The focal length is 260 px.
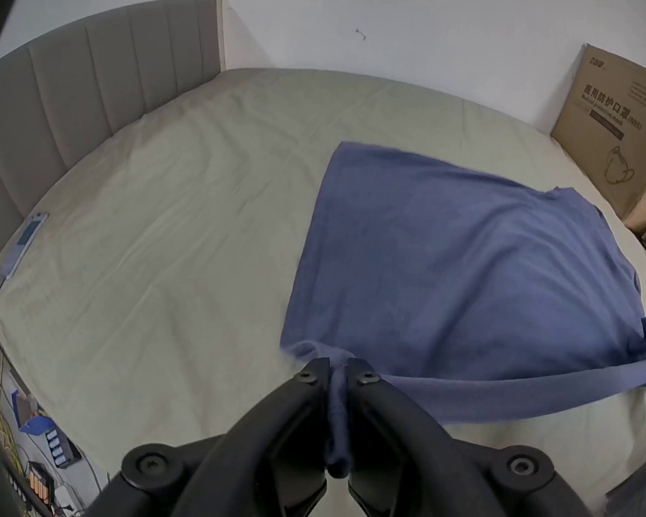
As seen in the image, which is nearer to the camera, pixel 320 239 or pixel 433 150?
pixel 320 239

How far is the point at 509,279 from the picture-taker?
0.831 feet

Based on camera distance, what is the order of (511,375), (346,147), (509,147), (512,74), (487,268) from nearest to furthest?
(511,375) < (487,268) < (346,147) < (509,147) < (512,74)

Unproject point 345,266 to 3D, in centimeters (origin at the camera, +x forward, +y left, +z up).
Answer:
(26.1, -2.2, -0.9)

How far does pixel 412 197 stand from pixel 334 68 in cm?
84.4

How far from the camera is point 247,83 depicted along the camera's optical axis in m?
0.682

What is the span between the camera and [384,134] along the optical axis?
0.459 m

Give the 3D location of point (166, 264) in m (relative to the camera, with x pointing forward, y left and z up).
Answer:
(0.251, 0.173, -0.007)

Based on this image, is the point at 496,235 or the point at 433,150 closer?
the point at 496,235

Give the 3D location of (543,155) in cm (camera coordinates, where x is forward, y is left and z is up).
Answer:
(53.7, -65.8, 30.6)

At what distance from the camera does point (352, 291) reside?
9.60 inches

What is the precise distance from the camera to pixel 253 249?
0.883ft

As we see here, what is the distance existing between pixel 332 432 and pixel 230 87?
882 millimetres

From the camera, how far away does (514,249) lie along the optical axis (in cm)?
28.4

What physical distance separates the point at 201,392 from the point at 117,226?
10.26 inches

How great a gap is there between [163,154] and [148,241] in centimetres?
22.6

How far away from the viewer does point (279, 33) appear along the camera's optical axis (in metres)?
0.754

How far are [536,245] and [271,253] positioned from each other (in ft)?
1.228

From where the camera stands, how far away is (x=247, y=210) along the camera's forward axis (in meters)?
0.306

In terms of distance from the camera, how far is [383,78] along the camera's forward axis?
0.816 meters

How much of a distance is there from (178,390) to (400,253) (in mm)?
258

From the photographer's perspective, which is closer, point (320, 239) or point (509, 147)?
point (320, 239)

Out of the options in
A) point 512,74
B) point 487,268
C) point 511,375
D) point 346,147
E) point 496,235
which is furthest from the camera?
point 512,74
